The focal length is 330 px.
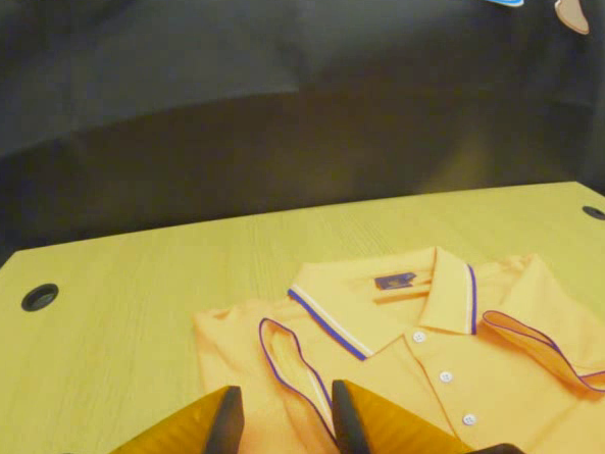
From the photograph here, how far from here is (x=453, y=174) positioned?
481 millimetres

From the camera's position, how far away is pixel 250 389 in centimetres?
19.1

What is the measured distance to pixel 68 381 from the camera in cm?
18.4

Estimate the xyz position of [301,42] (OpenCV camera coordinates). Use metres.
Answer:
(0.003, -0.267, 0.352)

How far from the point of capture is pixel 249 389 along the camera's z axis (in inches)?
7.51

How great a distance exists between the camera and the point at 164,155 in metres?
0.401

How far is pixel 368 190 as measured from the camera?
47.7 centimetres

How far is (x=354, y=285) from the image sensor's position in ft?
0.891

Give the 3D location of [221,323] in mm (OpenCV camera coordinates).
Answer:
(-65, 89, 247)

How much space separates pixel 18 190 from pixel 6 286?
0.180m

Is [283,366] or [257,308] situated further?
[257,308]

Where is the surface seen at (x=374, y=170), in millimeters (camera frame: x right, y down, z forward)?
(106, -93, 462)

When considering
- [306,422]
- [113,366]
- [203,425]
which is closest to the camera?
[203,425]

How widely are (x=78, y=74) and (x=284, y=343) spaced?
0.448 m

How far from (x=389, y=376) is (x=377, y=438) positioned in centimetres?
11.3

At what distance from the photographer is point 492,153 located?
0.469 meters

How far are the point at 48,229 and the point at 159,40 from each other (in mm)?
372

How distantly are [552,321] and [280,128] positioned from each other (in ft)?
1.279

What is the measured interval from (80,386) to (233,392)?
0.161 m

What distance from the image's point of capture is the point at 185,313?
0.266m

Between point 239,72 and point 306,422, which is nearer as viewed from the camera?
point 306,422

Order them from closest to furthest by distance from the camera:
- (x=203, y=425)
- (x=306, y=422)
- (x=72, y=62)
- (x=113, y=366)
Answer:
(x=203, y=425)
(x=306, y=422)
(x=113, y=366)
(x=72, y=62)

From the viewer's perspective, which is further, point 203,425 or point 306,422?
point 306,422
